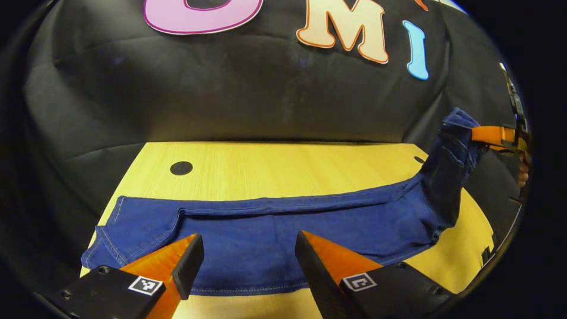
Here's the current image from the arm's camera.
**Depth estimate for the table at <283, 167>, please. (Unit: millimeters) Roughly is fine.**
It's roughly 457mm from the lens.

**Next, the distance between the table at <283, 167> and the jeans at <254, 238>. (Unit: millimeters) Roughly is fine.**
Somewhere around 232mm.

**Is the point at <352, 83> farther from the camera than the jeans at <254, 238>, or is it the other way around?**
The farther one is the point at <352, 83>.

